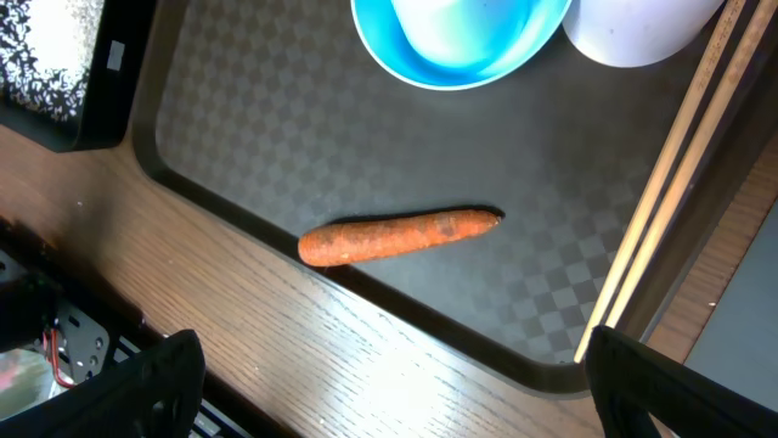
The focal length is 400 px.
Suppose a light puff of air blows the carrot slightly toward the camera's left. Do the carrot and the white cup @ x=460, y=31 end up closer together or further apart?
further apart
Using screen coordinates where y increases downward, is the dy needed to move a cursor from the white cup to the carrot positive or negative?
positive
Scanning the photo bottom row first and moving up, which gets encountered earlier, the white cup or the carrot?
the carrot
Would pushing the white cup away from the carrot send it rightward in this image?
yes
